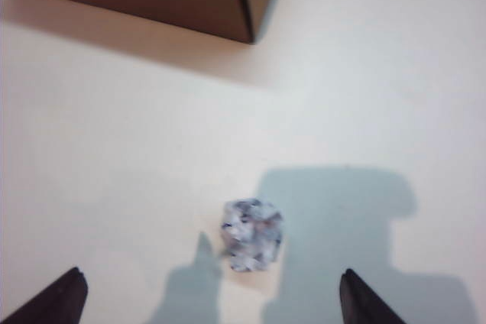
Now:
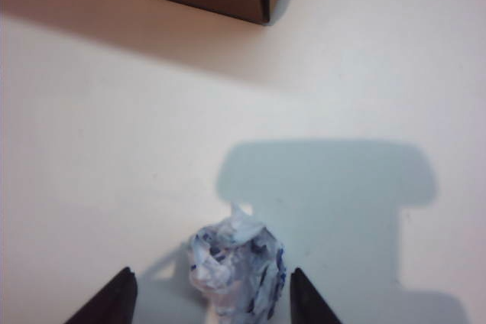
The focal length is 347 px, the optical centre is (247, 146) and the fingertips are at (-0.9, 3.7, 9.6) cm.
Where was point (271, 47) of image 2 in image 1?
[255, 59]
